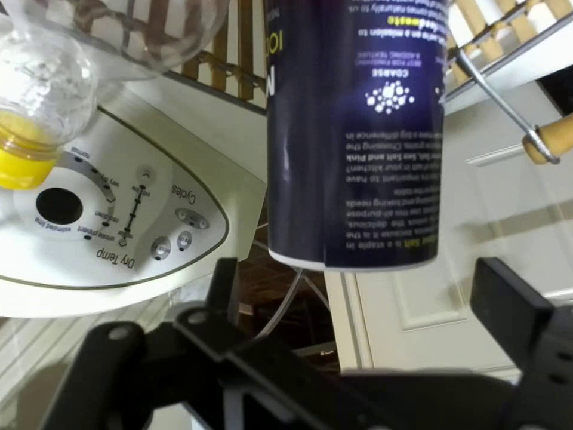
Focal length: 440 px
Q: Quick one: depth of the spot at pixel (449, 202) (inches)? No need to be exact. Answer in a sentence.
A: The range from the camera to the spot at pixel (449, 202) is 58in.
Q: distance from camera to the spot at pixel (94, 295) (inches)? No need to be exact. Answer in a sentence.
A: The camera is separated from the spot at pixel (94, 295) by 14in.
Q: Guess how far the spot at pixel (83, 311) is from the lens. Answer in inches. No need to be exact. Answer in a sentence.
A: By my estimate, the spot at pixel (83, 311) is 14in from the camera.
Q: Distance of the spot at pixel (496, 129) from the lens (inches)? No need to be exact. Answer in a sentence.
A: The picture puts the spot at pixel (496, 129) at a depth of 59in.
